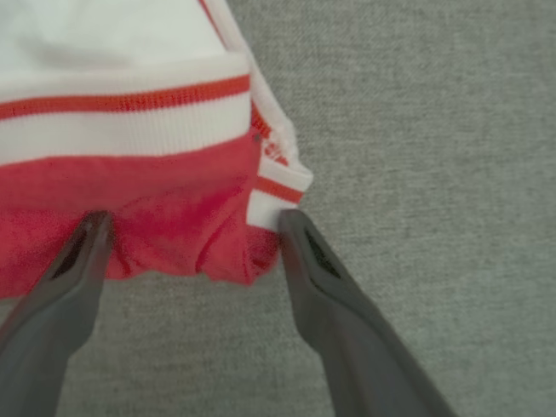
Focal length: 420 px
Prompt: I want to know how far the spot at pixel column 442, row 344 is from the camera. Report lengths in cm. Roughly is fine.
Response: I'd estimate 12 cm.

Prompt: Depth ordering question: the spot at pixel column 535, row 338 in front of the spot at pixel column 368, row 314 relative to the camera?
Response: No

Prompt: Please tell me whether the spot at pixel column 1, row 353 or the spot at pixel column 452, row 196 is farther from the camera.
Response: It's the spot at pixel column 452, row 196.

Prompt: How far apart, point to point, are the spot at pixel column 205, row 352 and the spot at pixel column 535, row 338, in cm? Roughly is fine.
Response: 9 cm or so.

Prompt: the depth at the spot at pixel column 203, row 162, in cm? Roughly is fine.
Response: The depth is 8 cm.

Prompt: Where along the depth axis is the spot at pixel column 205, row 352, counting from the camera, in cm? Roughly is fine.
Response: Its depth is about 10 cm.

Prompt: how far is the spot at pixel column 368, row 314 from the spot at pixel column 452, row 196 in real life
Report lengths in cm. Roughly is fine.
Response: About 6 cm.

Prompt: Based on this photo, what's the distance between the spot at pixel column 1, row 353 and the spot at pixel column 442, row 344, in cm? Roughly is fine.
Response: Roughly 11 cm.

